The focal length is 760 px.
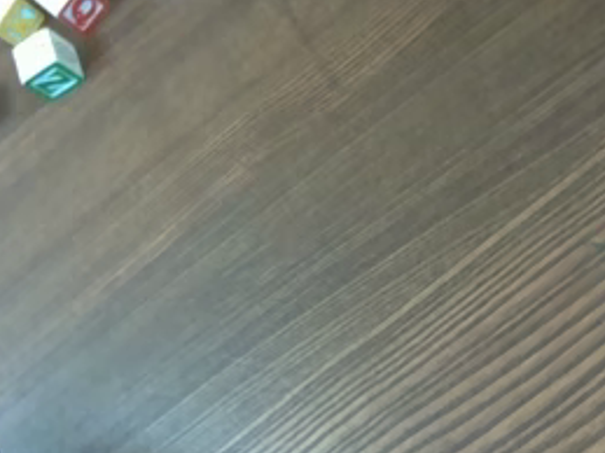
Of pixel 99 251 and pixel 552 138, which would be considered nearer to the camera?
pixel 552 138

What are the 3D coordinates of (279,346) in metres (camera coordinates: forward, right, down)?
(0.415, -0.012, 0.065)

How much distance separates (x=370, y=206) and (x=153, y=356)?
0.498 feet

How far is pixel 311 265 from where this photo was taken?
1.375ft

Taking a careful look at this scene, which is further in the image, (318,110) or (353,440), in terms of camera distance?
(318,110)

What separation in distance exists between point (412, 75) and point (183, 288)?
17.9 centimetres

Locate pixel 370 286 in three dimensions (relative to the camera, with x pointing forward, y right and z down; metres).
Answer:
(0.402, 0.037, 0.031)

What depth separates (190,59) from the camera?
488mm

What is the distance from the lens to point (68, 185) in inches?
19.71

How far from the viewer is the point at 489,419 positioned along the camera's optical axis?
1.188 ft

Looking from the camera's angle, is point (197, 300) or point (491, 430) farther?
point (197, 300)

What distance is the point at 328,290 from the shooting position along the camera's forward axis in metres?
0.412

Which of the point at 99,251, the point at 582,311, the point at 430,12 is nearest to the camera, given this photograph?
the point at 582,311

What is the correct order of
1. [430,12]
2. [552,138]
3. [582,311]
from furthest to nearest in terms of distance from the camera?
[430,12] → [552,138] → [582,311]

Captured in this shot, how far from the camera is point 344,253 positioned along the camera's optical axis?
413 millimetres

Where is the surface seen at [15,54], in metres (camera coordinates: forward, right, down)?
(0.508, -0.187, -0.113)

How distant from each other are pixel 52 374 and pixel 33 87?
0.186 m

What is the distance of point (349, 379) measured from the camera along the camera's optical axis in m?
0.395

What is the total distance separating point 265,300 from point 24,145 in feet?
0.706

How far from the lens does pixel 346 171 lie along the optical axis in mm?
424

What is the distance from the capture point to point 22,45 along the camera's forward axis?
0.506 metres

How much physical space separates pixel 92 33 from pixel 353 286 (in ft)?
0.871

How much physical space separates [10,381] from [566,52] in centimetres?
37.9
